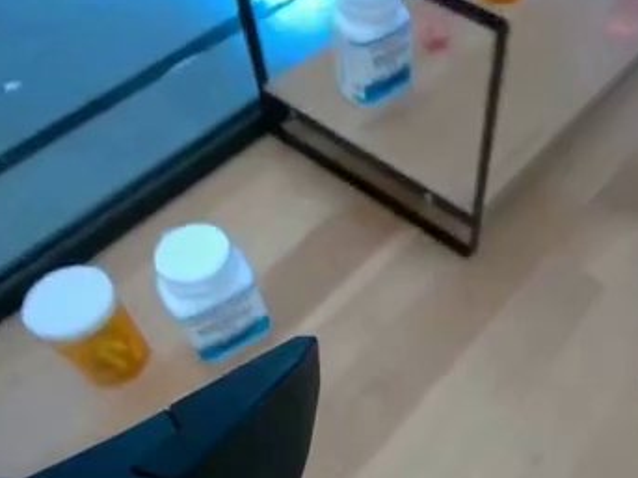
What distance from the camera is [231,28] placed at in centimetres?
205.3

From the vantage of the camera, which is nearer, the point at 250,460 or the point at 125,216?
the point at 250,460

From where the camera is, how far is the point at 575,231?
0.413 meters

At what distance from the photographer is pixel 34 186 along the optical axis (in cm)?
168.0

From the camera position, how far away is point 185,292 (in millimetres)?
330

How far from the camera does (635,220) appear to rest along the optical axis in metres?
0.413

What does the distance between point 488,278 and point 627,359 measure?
0.345ft

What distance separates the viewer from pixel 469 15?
282 millimetres

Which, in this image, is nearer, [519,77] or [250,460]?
[250,460]

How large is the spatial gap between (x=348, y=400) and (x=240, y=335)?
2.99 inches

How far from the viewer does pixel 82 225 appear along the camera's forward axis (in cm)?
44.6

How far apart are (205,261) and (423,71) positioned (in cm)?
24.4

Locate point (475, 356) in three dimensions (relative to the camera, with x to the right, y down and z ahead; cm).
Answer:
(9.8, 7.3, 36.4)

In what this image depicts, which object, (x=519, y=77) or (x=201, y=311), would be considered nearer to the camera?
(x=201, y=311)

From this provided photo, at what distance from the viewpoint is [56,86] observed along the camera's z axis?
1.932 meters

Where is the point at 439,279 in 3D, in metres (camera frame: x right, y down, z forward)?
(0.083, 0.028, 0.403)

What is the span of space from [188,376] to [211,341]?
0.034m
